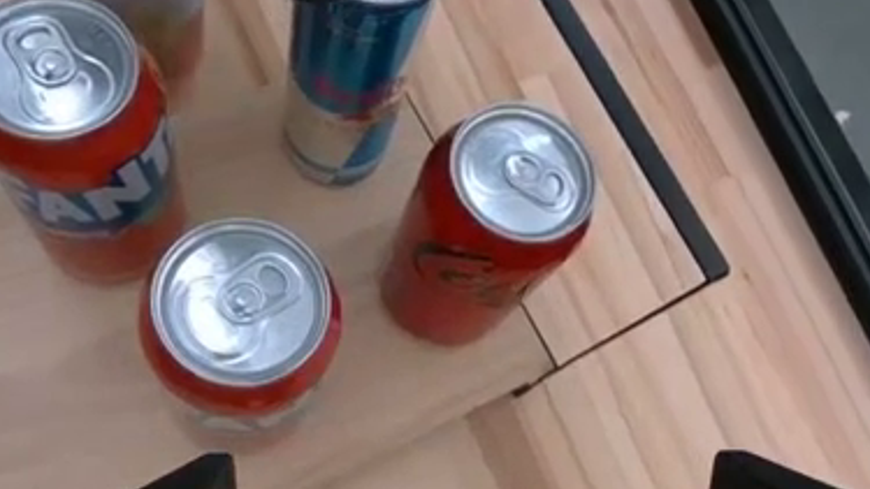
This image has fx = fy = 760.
For a person standing opposite the camera and facing it, which side of the red can located at (x=497, y=214) is the silver-topped can located at (x=240, y=309) on from their point of view, right or left?
Options: right | left
=> right
Would nudging the camera rightward bring the silver-topped can located at (x=240, y=309) closer to the middle of the view?
Options: no | yes
=> no
If this image loads line by line from the top down, which of the red can located at (x=497, y=214) or the blue can located at (x=353, y=40) appears on screen first?
Options: the blue can | the red can
=> the blue can
If the photo were cut along a vertical line running between the blue can located at (x=353, y=40) and the red can located at (x=497, y=214), which piece would hold the blue can located at (x=353, y=40), the right or left one?
Options: left | right
=> left
